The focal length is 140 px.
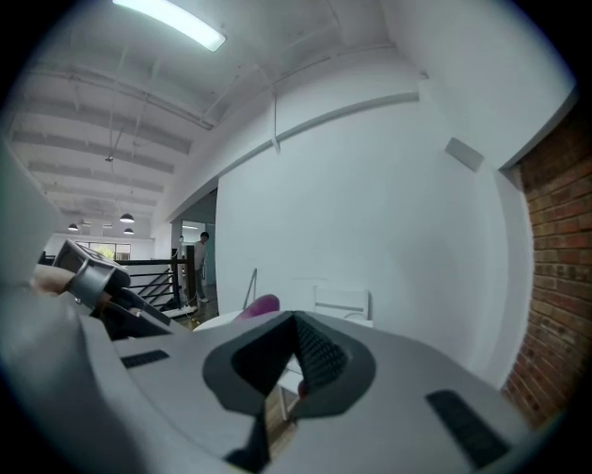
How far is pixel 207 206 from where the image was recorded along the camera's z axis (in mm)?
4362

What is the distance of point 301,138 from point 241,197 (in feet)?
2.690

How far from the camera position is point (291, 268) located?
1.015 metres

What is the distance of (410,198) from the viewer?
647 millimetres

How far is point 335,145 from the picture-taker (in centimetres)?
90.2

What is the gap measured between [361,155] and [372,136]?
166 millimetres

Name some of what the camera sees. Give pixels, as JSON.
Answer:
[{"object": "person", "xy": [200, 254]}]

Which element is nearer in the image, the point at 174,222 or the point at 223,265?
the point at 223,265

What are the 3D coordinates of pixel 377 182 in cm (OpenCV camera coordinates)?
(48.7, -32.6, 74.8)

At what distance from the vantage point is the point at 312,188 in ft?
3.187

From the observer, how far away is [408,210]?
0.654m

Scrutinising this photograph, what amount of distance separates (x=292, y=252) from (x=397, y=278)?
0.693 m

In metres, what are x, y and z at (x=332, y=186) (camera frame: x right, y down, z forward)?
(0.243, -0.337, 0.896)

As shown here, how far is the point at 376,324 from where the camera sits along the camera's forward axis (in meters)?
0.674

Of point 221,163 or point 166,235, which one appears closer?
point 221,163

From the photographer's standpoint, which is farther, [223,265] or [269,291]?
[223,265]

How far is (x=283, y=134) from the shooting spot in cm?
111.6

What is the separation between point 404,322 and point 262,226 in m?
1.209
